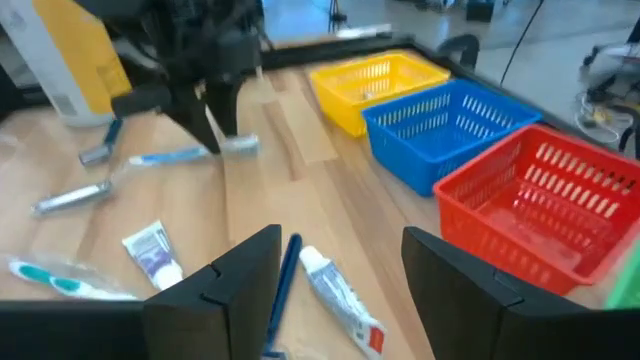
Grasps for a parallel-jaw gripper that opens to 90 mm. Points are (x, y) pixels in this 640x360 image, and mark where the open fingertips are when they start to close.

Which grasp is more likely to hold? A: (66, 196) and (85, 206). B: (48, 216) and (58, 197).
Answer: B

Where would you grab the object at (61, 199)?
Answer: [[75, 217], [83, 184]]

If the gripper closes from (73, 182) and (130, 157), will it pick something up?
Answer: No

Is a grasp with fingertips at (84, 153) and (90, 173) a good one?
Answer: Yes

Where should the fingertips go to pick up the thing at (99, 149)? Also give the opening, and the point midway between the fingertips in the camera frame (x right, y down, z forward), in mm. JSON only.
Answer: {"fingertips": [[70, 169], [126, 148]], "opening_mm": 66, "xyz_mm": [-275, -30, 406]}

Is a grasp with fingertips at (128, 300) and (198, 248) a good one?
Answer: No

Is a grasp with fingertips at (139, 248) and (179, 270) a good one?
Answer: No

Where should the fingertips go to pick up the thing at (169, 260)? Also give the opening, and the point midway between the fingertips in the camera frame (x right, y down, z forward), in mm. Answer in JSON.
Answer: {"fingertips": [[129, 278], [185, 241]], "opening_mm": 51, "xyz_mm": [-137, 66, 278]}

